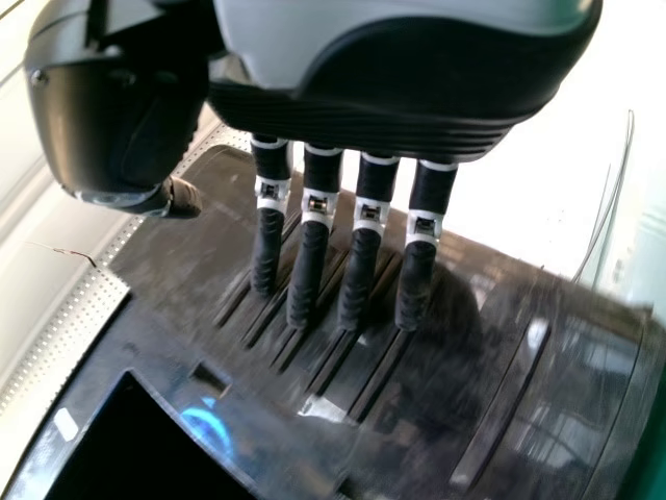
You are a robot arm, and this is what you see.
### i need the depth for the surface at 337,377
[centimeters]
Around 13.7 centimeters

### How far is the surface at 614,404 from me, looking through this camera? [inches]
Around 4.2 inches

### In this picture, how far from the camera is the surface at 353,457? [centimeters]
Around 11.9 centimeters

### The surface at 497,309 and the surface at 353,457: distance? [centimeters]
Around 7.4 centimeters

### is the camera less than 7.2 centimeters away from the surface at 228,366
No

